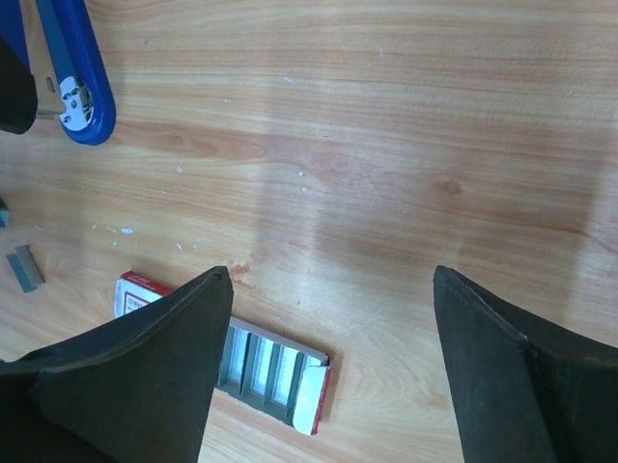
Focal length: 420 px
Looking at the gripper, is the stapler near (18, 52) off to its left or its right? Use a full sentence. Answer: For alignment with the stapler near (18, 52), the direction of travel is left.
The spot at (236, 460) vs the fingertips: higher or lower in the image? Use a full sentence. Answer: In the image, the spot at (236, 460) appears lower than the fingertips.
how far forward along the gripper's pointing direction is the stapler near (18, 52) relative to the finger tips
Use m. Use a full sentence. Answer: Moving straight along its axis, the tool tip reaches the level of the stapler near (18, 52) after 0.096 metres.
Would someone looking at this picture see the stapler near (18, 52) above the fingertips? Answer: Yes.
